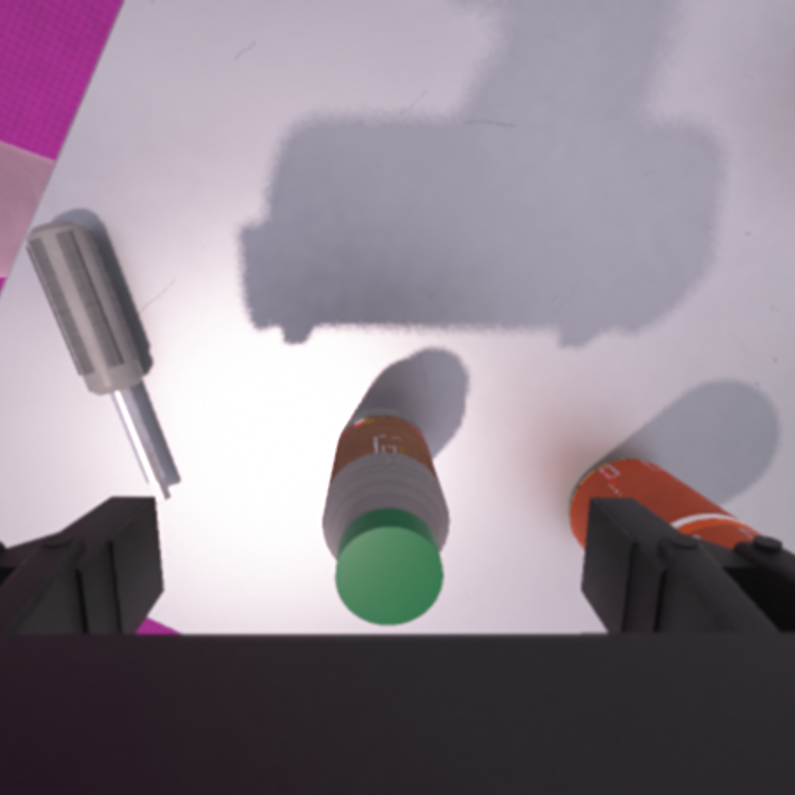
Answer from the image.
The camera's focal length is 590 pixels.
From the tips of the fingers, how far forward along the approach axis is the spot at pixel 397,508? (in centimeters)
3.7

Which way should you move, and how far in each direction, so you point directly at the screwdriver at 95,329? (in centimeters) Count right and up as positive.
[-11.1, 3.9]

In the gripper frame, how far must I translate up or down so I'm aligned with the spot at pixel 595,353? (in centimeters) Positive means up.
2.6

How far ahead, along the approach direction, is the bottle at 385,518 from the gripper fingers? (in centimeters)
2.7

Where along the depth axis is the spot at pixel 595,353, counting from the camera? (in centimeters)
26.5

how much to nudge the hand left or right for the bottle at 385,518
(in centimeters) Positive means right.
0.3

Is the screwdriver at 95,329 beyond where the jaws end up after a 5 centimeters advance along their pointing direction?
Yes

